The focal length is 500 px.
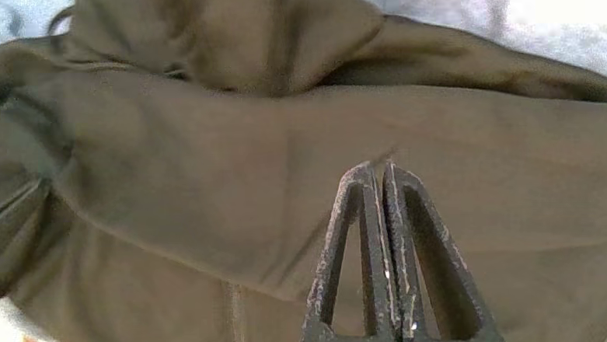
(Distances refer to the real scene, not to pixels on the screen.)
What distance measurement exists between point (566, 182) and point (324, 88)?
0.164 meters

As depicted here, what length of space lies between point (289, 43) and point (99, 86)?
20.6cm

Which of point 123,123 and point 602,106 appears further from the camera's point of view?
point 123,123

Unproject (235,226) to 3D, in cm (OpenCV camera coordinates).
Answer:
(-5.7, 4.7, 42.1)

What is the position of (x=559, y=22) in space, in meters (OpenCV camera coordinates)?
(0.154, -0.089, 0.293)

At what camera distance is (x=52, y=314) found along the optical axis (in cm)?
53.6

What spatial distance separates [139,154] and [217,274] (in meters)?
0.122

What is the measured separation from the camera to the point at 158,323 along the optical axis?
0.491 metres

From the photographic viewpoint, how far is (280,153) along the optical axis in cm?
38.2

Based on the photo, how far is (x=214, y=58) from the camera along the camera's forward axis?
28.0cm

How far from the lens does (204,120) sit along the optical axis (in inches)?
15.75

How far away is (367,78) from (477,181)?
3.89 inches

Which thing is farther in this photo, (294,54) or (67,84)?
(67,84)

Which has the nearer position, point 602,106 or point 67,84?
point 602,106

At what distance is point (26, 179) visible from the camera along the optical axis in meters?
0.454

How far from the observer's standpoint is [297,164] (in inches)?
14.85

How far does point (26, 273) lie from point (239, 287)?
9.63 inches

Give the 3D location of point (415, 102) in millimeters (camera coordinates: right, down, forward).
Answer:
(71, -43, 316)

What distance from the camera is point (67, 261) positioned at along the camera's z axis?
19.91 inches

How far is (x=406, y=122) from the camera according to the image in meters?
0.323
